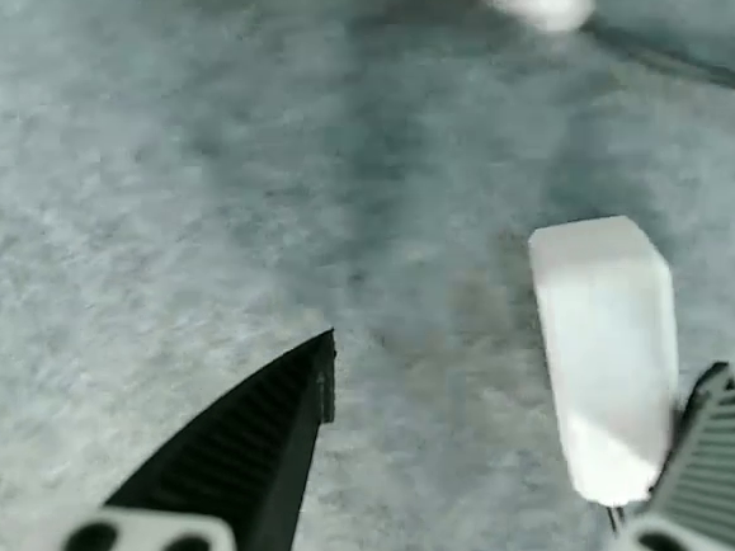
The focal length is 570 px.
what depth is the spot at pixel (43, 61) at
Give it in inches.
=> 4.4 inches
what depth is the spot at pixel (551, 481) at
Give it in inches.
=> 5.3 inches
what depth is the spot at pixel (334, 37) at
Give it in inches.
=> 4.2 inches
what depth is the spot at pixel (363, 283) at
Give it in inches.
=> 4.8 inches
